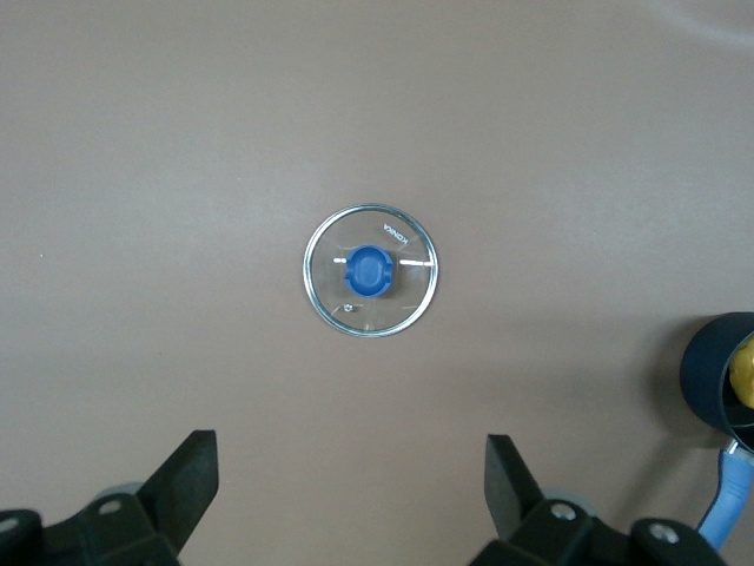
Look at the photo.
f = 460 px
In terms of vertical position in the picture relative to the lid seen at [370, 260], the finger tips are further down.
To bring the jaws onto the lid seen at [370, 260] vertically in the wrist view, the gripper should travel 2.4 in up.
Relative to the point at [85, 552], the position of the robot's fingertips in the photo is higher.
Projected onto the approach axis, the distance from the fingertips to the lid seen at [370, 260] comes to 15.0 in.
